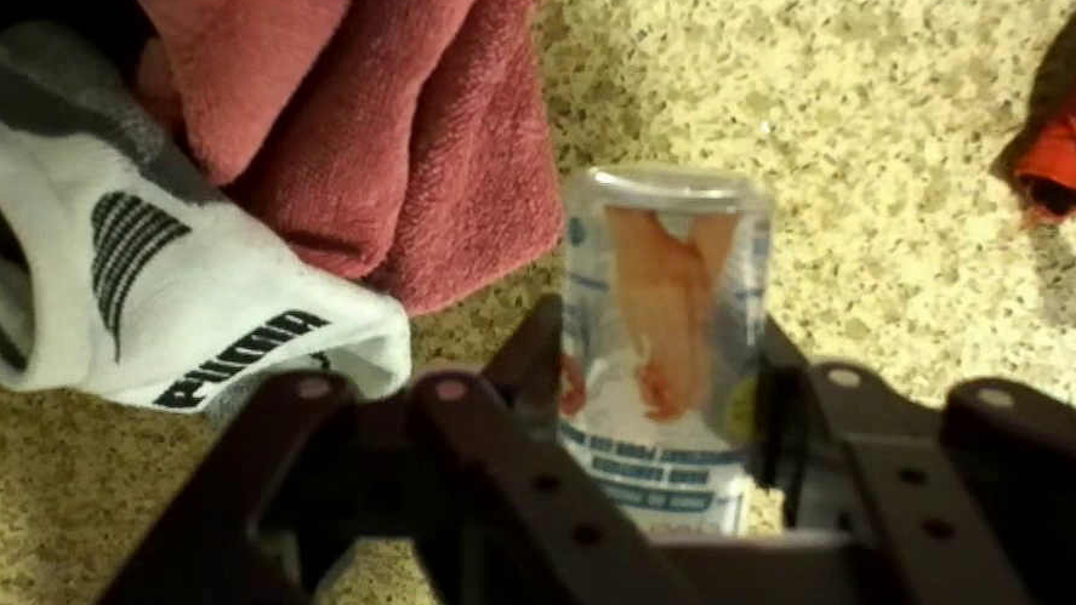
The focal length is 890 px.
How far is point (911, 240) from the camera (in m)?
0.279
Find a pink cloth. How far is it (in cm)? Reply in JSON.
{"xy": [390, 79], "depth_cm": 21.9}
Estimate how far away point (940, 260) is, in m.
0.280
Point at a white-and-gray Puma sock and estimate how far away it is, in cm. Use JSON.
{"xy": [183, 297], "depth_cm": 21.1}
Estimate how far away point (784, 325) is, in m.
0.290
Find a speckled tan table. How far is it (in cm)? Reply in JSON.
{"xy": [743, 20], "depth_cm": 25.7}
